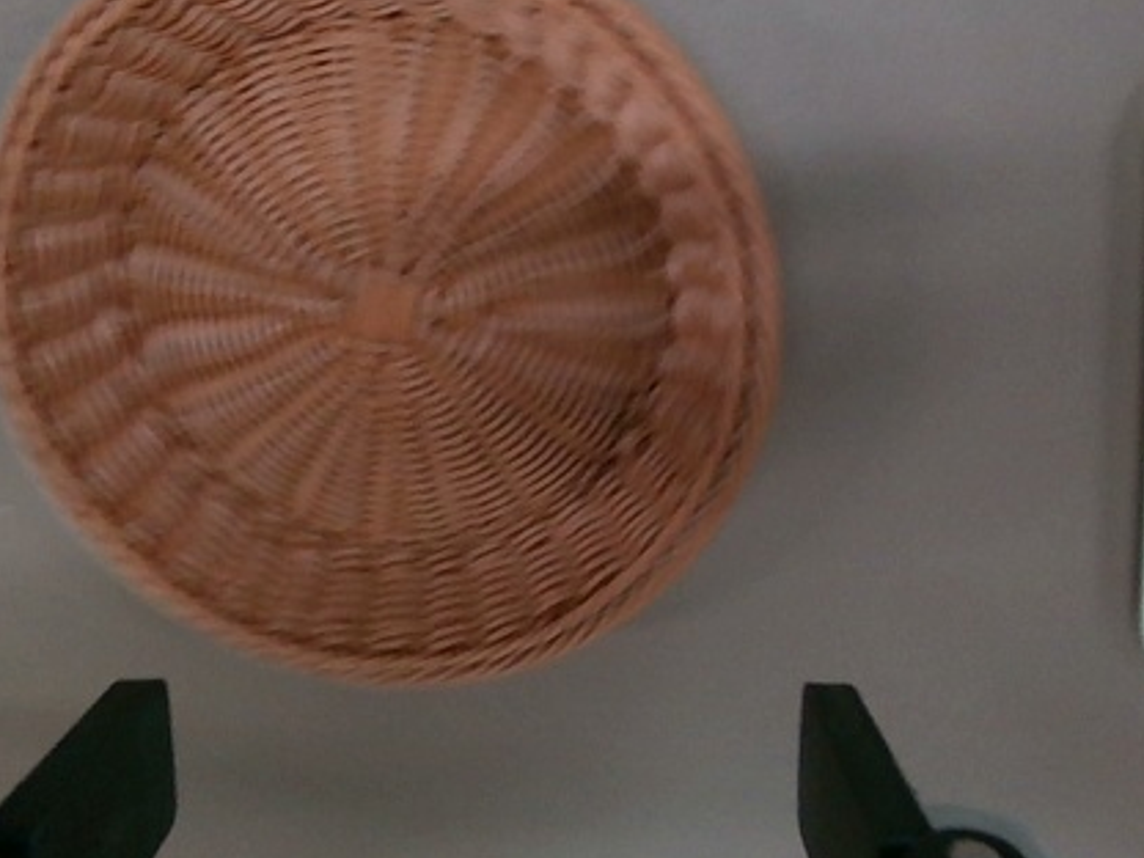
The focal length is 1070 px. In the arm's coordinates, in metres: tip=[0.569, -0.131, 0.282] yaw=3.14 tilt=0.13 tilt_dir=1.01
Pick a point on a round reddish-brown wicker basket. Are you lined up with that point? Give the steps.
Round reddish-brown wicker basket: pixel (375, 284)
Going straight down, the gripper lands at: (586, 302)
Error right in the picture ≈ -0.084 m
Error up in the picture ≈ 0.007 m
Picture right, in the arm's axes = (cos(yaw), sin(yaw)) = (cos(3.14), sin(3.14)) = (-1.000, 0.002)
Picture up, in the arm's axes = (-sin(yaw), cos(yaw)) = (-0.002, -1.000)
Move = error right * picture right + error up * picture up = -0.084 * (-1.000, 0.002) + 0.007 * (-0.002, -1.000) = (0.084, -0.007) m
Goal = tip + move = (0.569, -0.131) + (0.084, -0.007) = (0.653, -0.138) m
Distance to move = sqrt(0.084^2 + (-0.007)^2) = 0.084 m
Lined up (within 0.02 m)? 0.084 >= 0.02, so no
